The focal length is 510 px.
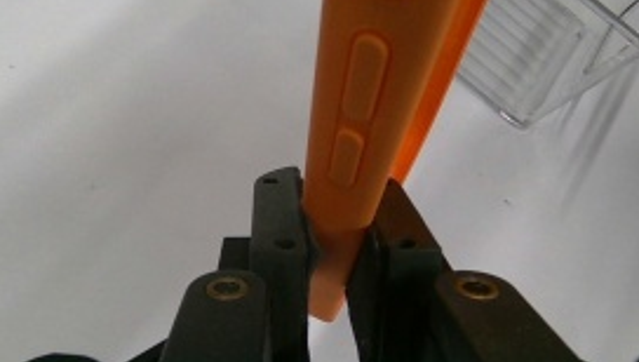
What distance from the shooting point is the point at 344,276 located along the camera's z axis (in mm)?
104

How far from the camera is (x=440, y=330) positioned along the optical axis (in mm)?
75

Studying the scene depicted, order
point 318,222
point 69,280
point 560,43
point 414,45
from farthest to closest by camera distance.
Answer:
point 560,43
point 69,280
point 318,222
point 414,45

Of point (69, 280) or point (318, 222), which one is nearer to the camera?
point (318, 222)

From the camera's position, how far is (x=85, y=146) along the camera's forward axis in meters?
0.195

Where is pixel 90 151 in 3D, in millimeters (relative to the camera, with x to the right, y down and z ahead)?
(-90, -11, 195)

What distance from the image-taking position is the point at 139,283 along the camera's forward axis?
18.4 cm

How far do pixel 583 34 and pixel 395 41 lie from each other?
0.930 feet

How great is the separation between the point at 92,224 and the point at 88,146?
0.032m

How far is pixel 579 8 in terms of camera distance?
12.07 inches

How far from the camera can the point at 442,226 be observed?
233 millimetres

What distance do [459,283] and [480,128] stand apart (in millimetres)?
194

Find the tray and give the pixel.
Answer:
(555,38)

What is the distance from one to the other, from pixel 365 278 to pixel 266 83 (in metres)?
0.155

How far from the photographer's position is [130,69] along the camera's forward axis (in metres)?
0.213

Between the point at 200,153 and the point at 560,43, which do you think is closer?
the point at 200,153

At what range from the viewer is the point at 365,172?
82 millimetres

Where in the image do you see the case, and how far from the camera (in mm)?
(370, 109), 72 mm

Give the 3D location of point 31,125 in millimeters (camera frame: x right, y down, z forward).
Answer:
(-111, -21, 192)
